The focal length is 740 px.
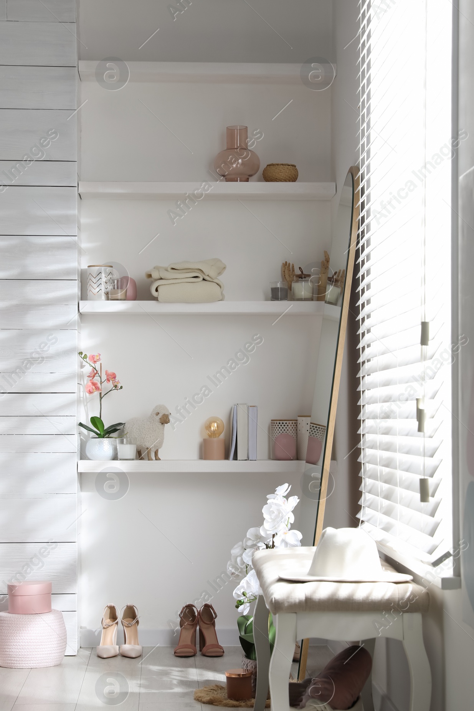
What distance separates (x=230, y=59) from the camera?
11.6 ft

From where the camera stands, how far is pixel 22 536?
319 cm

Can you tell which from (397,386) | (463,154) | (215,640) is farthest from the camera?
(215,640)

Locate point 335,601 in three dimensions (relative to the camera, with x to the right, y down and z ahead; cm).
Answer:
(25, 62, 184)

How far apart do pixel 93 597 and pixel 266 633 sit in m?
1.24

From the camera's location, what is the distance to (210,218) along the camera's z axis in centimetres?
350

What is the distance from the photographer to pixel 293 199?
3.53 meters

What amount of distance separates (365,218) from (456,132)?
93cm

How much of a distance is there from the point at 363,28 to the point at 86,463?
210cm

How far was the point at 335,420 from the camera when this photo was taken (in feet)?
9.45

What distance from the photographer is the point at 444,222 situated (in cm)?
195

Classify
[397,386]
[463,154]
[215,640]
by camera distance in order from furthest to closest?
[215,640] > [397,386] > [463,154]

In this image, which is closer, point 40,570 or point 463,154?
point 463,154

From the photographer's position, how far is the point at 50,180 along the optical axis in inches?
130

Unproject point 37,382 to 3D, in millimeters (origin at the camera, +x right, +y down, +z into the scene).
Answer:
(-886, 122, 3244)

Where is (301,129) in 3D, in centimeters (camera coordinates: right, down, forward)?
(31, -108, 358)

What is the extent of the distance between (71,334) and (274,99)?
1479 mm

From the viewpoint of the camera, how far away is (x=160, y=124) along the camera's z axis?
352cm

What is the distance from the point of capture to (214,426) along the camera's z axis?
3374 millimetres

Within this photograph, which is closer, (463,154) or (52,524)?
(463,154)

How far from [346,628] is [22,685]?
1.50m

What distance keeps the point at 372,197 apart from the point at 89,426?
1620mm

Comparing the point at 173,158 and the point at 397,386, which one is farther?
the point at 173,158
